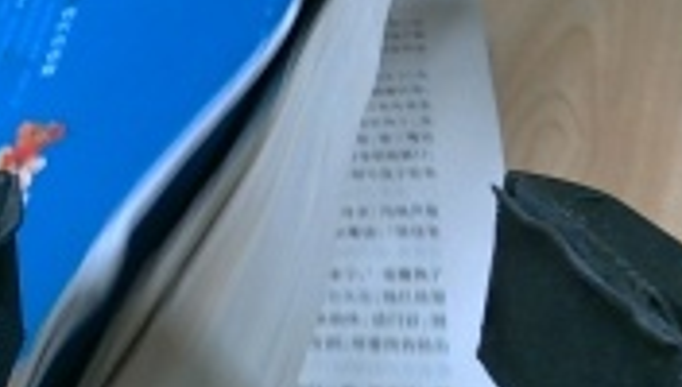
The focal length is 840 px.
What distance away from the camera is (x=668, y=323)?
0.079 m

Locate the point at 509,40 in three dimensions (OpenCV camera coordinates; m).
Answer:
(0.056, -0.052, 0.306)

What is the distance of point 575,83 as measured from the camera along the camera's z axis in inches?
11.48

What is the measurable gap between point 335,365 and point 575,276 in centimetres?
11.1

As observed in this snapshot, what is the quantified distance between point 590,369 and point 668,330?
12 millimetres

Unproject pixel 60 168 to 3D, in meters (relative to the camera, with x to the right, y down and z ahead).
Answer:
(-0.070, -0.007, 0.203)

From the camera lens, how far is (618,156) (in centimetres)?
26.9

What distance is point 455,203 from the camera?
0.238 metres

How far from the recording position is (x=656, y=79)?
295 millimetres

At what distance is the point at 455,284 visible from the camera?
0.706 ft

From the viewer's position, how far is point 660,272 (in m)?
0.086

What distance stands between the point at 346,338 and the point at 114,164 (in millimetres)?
70

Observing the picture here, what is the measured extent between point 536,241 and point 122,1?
180mm

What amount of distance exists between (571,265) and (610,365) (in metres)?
0.011

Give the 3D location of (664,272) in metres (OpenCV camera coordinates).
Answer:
(0.030, 0.008, 0.086)

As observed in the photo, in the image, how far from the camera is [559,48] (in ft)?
0.996

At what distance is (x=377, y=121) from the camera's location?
26.2 centimetres
